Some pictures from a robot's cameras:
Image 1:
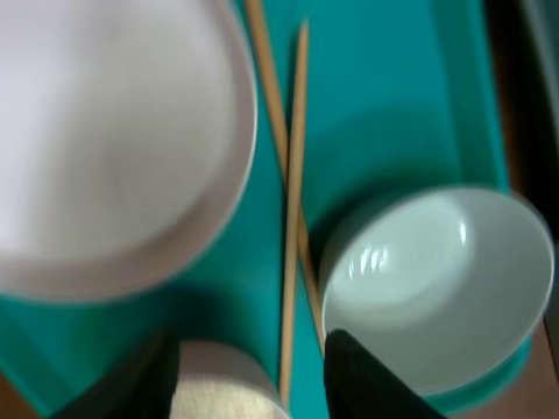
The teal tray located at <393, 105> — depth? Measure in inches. 7.9
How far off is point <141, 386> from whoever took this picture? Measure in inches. 2.5
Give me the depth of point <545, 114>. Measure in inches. 7.4
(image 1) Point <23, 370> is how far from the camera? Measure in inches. 8.4
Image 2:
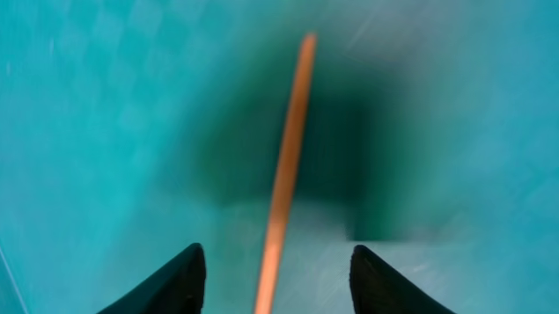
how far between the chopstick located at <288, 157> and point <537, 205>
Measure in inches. 3.2
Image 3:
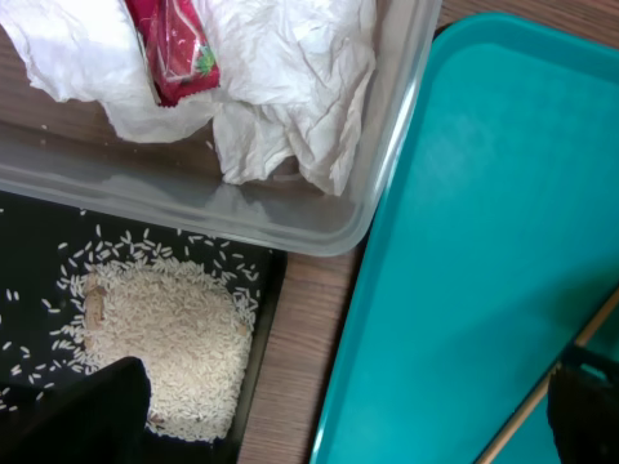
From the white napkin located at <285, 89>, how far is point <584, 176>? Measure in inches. 8.3
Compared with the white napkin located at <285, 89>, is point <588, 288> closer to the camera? no
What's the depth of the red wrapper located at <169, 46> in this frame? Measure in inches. 8.7
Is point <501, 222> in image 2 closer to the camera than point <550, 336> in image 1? yes
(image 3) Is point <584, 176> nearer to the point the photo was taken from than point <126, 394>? no
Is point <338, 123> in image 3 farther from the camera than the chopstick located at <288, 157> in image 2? yes
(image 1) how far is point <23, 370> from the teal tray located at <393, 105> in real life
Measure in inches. 10.3
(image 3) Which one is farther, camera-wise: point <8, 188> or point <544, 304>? point <544, 304>
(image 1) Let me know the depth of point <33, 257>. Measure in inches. 7.6
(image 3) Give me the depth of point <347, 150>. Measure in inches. 8.6
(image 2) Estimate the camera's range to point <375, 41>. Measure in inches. 3.6
